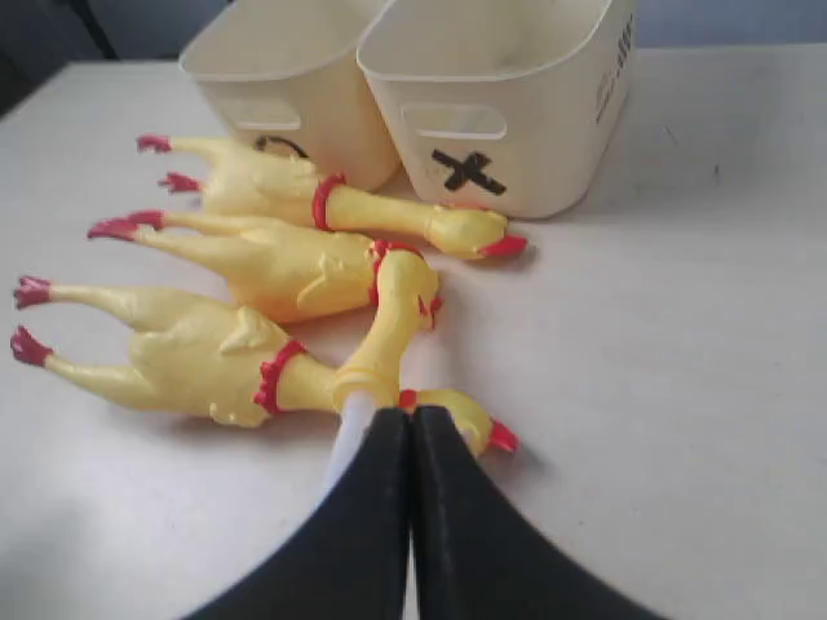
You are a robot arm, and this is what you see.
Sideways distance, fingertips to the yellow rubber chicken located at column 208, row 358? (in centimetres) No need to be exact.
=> left 13 cm
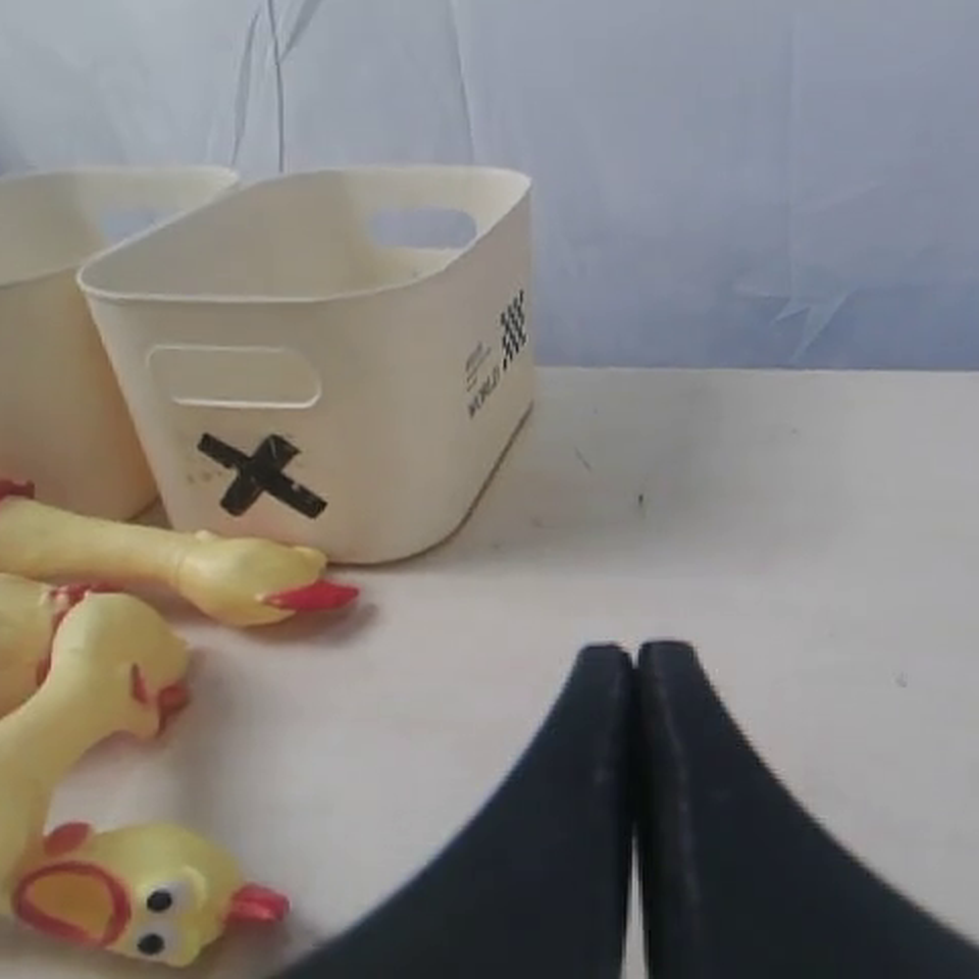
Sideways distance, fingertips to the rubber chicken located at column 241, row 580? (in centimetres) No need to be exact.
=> left 17 cm
